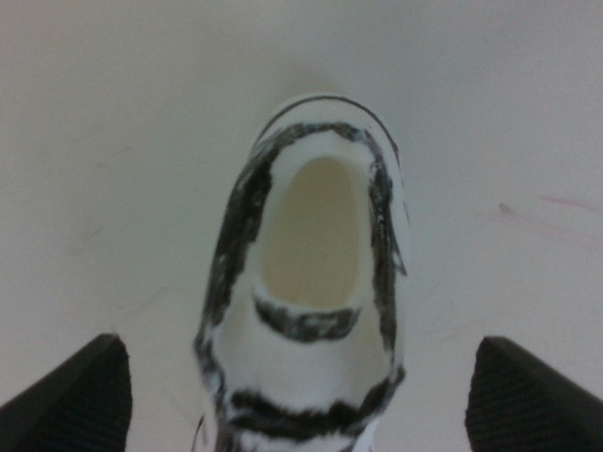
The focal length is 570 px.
### Euclidean distance, fingertips → the shoe seen at x=299, y=337, in millimetres? Just the number.
15

